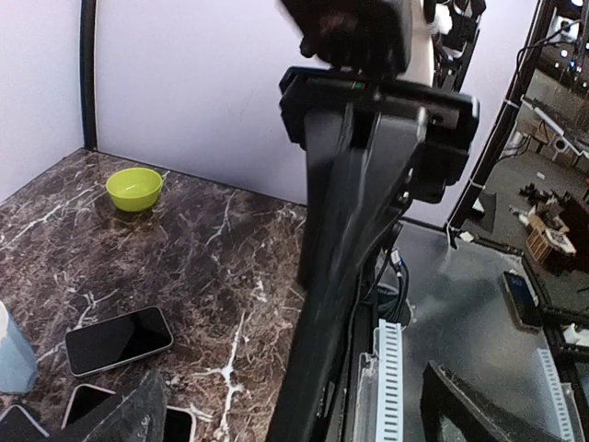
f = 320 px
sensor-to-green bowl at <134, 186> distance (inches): 23.8
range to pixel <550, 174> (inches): 163.9
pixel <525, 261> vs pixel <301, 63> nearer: pixel <301, 63>
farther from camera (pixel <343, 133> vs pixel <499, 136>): pixel <499, 136>
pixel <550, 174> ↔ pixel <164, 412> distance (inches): 247.0
